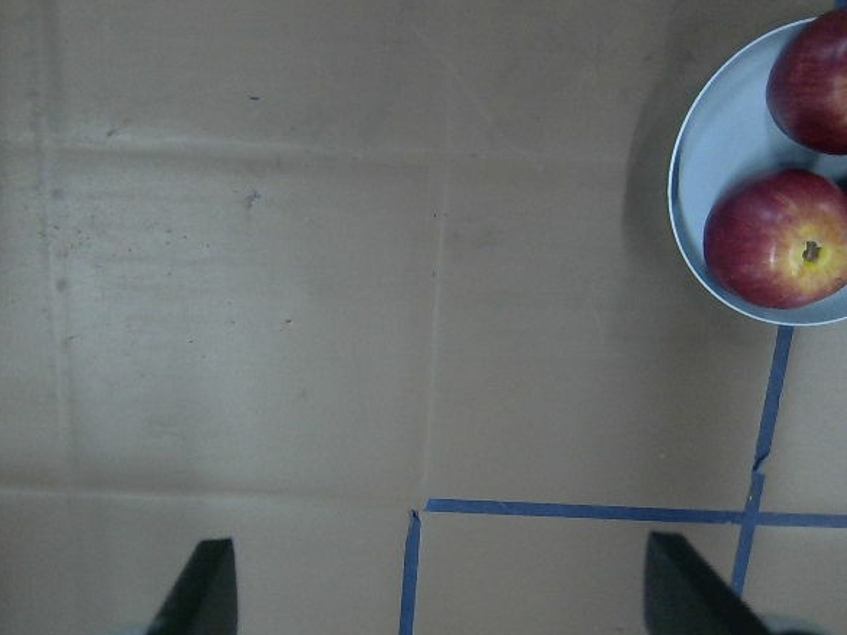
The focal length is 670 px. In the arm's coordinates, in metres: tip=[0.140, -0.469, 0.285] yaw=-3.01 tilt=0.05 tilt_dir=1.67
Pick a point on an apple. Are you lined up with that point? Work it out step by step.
Apple: pixel (778, 229)
Going straight down, the gripper lands at: (408, 331)
Error right in the image: about 0.196 m
Error up in the image: about 0.065 m
Image right, in the arm's axes = (cos(yaw), sin(yaw)) = (cos(-3.01), sin(-3.01)) = (-0.991, -0.131)
Image up, in the arm's axes = (-sin(yaw), cos(yaw)) = (0.131, -0.991)
Move = error right * image right + error up * image up = 0.196 * (-0.991, -0.131) + 0.065 * (0.131, -0.991) = (-0.186, -0.090) m
Target = tip + move = (0.140, -0.469) + (-0.186, -0.090) = (-0.046, -0.559) m
Distance to move = sqrt((-0.186)^2 + (-0.090)^2) = 0.207 m
Lined up (within 0.02 m)? 0.207 >= 0.02, so no
